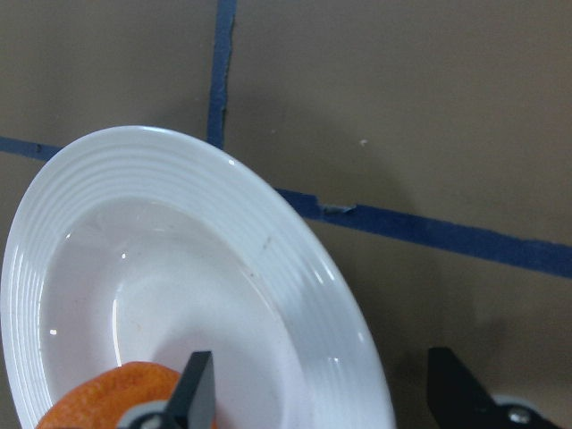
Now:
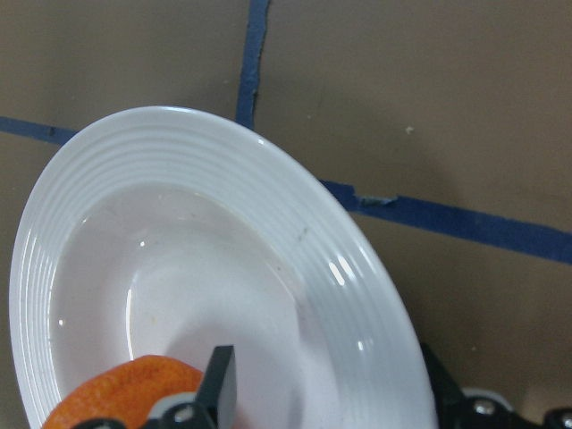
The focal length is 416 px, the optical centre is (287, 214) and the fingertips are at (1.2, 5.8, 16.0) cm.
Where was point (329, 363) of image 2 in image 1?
[299, 363]
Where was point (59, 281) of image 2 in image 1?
[47, 294]
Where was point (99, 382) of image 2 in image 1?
[85, 389]
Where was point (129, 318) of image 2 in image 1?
[115, 326]
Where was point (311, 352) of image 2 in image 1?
[285, 353]
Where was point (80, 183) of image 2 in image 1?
[63, 199]
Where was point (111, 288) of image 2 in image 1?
[97, 298]
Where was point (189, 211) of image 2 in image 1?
[166, 223]
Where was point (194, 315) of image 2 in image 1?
[177, 321]
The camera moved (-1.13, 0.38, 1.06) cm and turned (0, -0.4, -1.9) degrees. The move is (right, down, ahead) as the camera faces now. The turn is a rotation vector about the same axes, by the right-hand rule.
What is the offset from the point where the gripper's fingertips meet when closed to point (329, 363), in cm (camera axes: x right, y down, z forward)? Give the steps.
Same point in image 1: (299, 363)
Lens distortion: small
Corrected for the turn = (299, 363) rotated by (0, 0.4, 1.9) degrees = (297, 363)
Disparity in x = 297 - 329 = -32 px
Pixels from centre = 297 - 287 = 10 px
Depth = (focal length * move right - pixels from centre * move ahead) / disparity = (416 * (-1.13) - 10 * 1.06) / (-32) = (-470.08 - 10.6) / (-32) = -480.68 / (-32) = 15.0 cm
Right of the camera = (x - centre x) * depth / focal length = (329 - 287) * 15.0 / 416 = 1.5 cm
Down from the camera = (y - centre y) * depth / focal length = (363 - 214) * 15.0 / 416 = 5.4 cm
From the fingertips = (right, down, depth) - fingertips = (1.5, 5.4, 15.0) - (1.2, 5.8, 16.0) = (0.3, -0.4, -1.0) cm
Between the fingers? yes
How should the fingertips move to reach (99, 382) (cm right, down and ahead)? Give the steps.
Same point in image 1: (85, 389)
Lens distortion: small
Corrected for the turn = (85, 389) rotated by (0, 0.4, 1.9) degrees = (83, 382)
Disparity in x = 83 - 99 = -16 px
Pixels from centre = 83 - 287 = -204 px
Depth = (focal length * move right - pixels from centre * move ahead) / disparity = (416 * (-1.13) - (-204) * 1.06) / (-16) = (-470.08 - (-216.24)) / (-16) = -253.84 / (-16) = 15.9 cm
Right of the camera = (x - centre x) * depth / focal length = (99 - 287) * 15.9 / 416 = -7.2 cm
Down from the camera = (y - centre y) * depth / focal length = (382 - 214) * 15.9 / 416 = 6.4 cm
From the fingertips = (right, down, depth) - fingertips = (-7.2, 6.4, 15.9) - (1.2, 5.8, 16.0) = (-8.4, 0.6, -0.1) cm
Between the fingers? no
